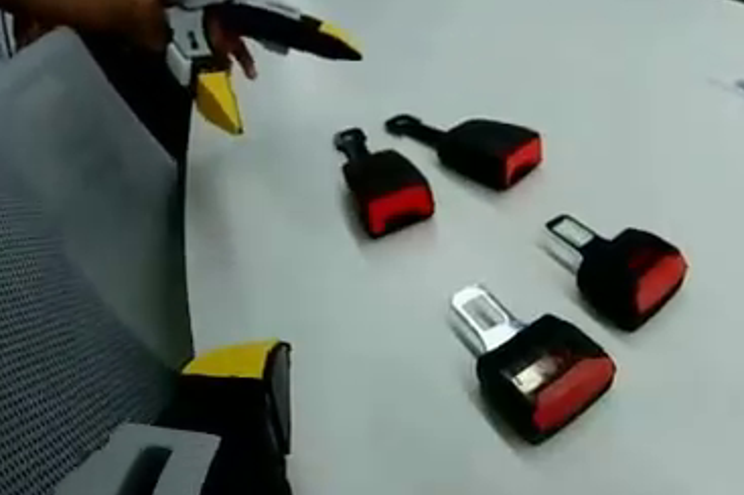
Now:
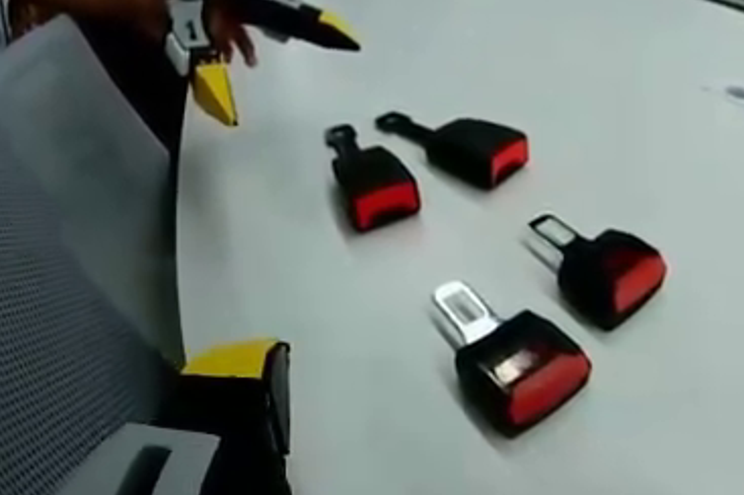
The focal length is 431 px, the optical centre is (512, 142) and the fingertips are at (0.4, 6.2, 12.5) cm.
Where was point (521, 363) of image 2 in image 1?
[544, 368]
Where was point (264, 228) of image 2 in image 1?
[274, 235]
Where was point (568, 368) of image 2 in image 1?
[593, 372]
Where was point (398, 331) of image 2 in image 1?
[414, 337]
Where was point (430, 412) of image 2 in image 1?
[448, 418]
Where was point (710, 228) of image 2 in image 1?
[726, 224]
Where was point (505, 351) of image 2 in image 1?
[528, 357]
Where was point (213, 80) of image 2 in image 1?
[217, 88]
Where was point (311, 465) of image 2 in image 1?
[320, 469]
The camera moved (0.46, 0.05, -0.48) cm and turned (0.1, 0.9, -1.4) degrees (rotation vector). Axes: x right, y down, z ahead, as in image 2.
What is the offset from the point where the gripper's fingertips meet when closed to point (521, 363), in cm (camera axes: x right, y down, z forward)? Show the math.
Match in image 1: (544, 368)
Lens distortion: too large to triangulate
Depth ≈ 16.8 cm
Right of the camera ≈ 0.4 cm
Down from the camera ≈ 9.4 cm
Offset = (right, down, depth) − fingertips = (0.4, 9.4, 16.8) − (0.4, 6.2, 12.5) = (0.0, 3.2, 4.3) cm
Would closing now pinch that exact spot? no
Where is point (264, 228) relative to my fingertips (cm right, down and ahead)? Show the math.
Match in image 1: (274, 235)
Lens distortion: too large to triangulate
Depth ≈ 27.3 cm
Right of the camera ≈ -18.1 cm
Down from the camera ≈ 6.2 cm
Offset = (right, down, depth) − fingertips = (-18.1, 6.2, 27.3) − (0.4, 6.2, 12.5) = (-18.5, 0.0, 14.8) cm
Would closing now pinch that exact spot? no
